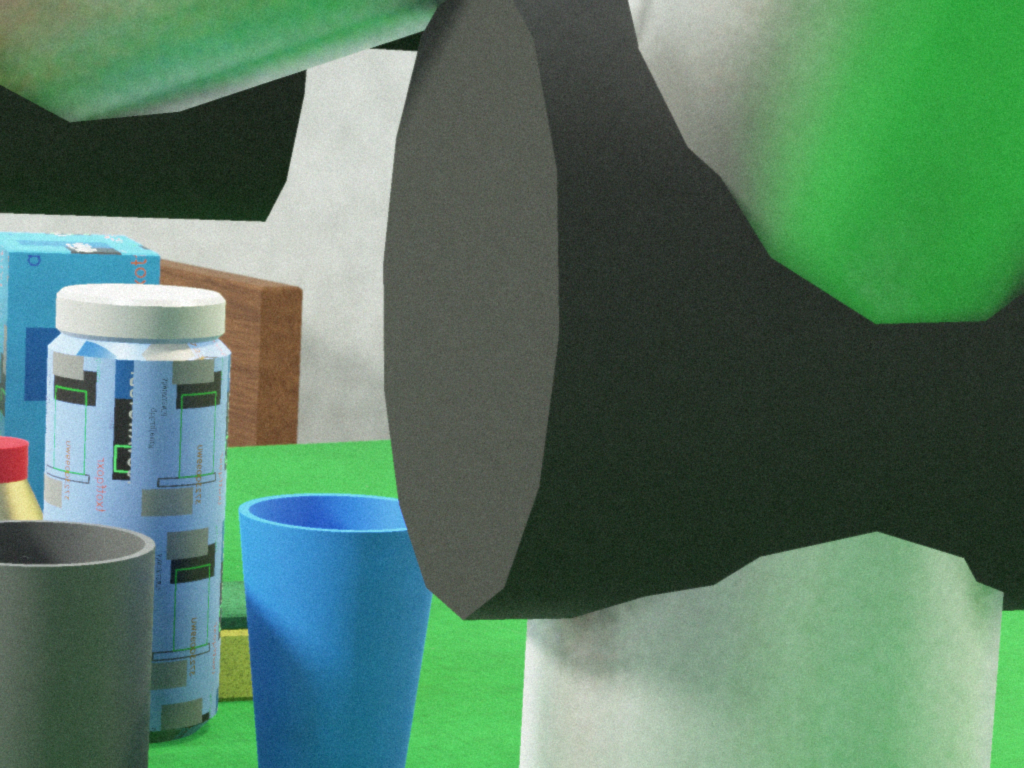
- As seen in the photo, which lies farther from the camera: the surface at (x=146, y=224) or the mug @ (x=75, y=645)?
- the surface at (x=146, y=224)
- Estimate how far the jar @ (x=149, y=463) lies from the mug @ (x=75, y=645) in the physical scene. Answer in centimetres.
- 9.9 cm
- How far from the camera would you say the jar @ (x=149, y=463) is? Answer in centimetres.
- 80.0 cm
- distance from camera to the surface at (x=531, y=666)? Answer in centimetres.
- 38.5 cm
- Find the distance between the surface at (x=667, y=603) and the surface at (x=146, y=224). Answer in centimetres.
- 319.7 cm
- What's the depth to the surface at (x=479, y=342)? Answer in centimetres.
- 35.7 cm
